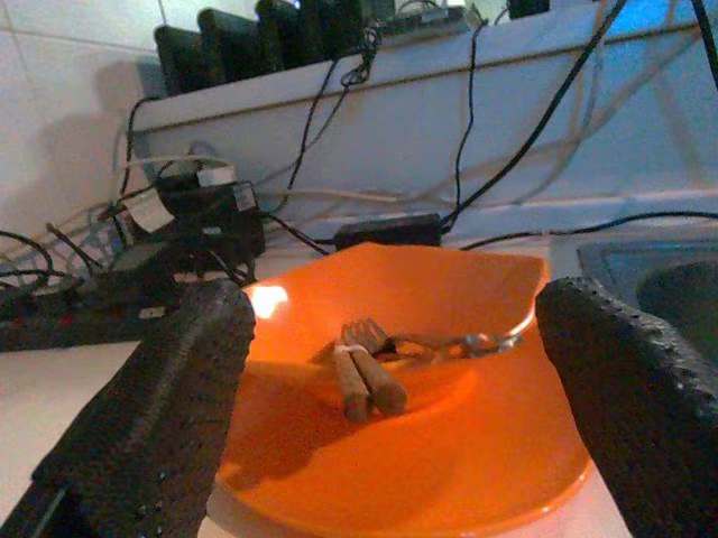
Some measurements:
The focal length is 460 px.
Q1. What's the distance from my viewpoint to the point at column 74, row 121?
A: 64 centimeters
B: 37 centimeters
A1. A

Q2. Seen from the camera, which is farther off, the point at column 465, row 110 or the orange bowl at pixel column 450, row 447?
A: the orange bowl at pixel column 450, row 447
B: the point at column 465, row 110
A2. B

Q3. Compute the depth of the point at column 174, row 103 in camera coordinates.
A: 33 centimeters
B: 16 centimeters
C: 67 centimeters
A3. C

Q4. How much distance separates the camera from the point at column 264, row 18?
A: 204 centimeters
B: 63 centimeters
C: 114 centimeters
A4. B

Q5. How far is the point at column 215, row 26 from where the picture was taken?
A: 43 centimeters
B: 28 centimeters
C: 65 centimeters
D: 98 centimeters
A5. C

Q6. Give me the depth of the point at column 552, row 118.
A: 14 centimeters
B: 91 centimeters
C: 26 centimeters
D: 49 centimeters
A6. D

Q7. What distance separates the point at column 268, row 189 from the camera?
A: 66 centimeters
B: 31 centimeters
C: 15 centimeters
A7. A

